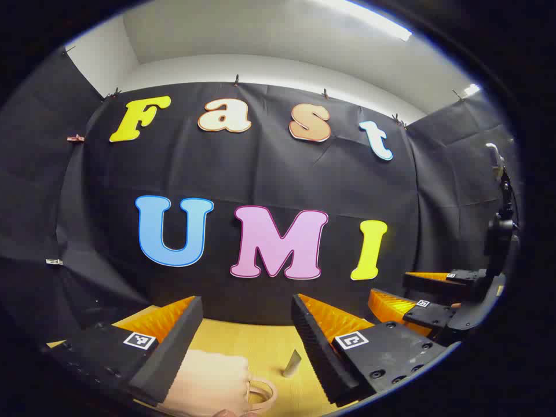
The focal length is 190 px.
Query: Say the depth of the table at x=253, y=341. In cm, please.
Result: In camera coordinates, the table at x=253, y=341 has a depth of 55.2 centimetres.
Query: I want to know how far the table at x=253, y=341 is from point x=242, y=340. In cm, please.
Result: Between the table at x=253, y=341 and point x=242, y=340, the distance is 4.4 centimetres.
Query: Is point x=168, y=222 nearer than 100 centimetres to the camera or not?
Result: yes
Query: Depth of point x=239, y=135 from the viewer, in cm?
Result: Point x=239, y=135 lies at roughly 68.9 centimetres from the camera.
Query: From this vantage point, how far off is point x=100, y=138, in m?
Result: Relative to the camera, point x=100, y=138 sits at a depth of 0.555 metres.
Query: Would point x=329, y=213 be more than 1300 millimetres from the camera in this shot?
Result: no
